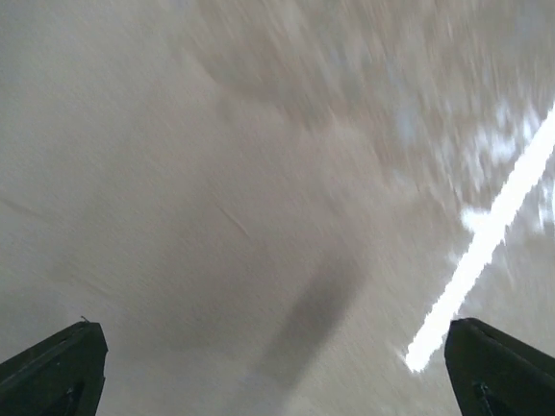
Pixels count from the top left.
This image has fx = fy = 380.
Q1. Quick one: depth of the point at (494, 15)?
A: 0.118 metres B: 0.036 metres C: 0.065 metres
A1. A

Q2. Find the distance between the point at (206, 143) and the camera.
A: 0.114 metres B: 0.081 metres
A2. A

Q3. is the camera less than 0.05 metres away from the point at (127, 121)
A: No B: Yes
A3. A

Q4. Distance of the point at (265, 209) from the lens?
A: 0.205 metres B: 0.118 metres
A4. B

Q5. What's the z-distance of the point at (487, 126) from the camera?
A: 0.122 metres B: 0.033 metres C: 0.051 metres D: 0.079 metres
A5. A

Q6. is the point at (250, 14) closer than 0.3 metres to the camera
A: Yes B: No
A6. A

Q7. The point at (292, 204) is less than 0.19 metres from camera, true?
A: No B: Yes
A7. B

